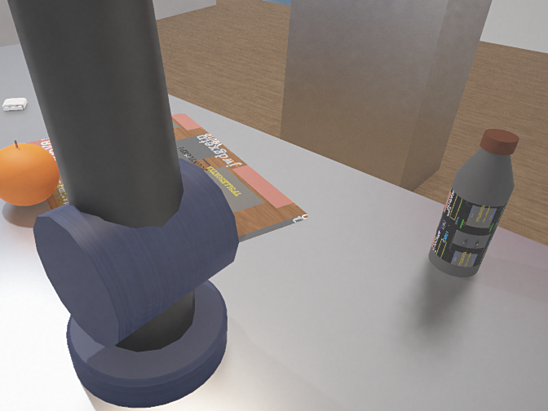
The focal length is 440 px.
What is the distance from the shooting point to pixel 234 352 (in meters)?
0.391

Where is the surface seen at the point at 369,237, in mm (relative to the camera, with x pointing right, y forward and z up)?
(114, 545, -39)

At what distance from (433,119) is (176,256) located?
1668 mm

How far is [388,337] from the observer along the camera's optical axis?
1.378 ft

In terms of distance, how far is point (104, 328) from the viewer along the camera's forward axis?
0.291 metres

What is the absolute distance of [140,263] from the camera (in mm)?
278

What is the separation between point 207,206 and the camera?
0.321 m

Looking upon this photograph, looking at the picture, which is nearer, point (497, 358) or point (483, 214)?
point (497, 358)

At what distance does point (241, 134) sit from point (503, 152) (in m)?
0.440

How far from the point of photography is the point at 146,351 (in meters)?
0.343

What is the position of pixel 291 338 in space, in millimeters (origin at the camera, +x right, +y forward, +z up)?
(16, 410, -122)

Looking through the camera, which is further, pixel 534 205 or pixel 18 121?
pixel 534 205

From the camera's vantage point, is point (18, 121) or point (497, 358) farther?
point (18, 121)

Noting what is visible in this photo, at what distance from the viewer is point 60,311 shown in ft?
1.354

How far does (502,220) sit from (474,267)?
1498mm

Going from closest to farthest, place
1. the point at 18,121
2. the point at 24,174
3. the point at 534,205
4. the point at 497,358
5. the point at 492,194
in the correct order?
the point at 497,358 < the point at 492,194 < the point at 24,174 < the point at 18,121 < the point at 534,205

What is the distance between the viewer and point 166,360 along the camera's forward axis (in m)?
0.338

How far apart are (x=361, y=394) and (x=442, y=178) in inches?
73.63

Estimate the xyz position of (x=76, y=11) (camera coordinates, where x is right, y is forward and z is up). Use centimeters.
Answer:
(-10.1, 22.0, 9.9)

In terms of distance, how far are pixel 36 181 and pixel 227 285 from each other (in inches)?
10.55

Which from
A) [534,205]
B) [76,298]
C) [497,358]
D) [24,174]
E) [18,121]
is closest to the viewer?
[76,298]

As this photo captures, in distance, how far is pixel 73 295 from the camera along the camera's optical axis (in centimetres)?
30.6

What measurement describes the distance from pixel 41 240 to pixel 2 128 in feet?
1.792
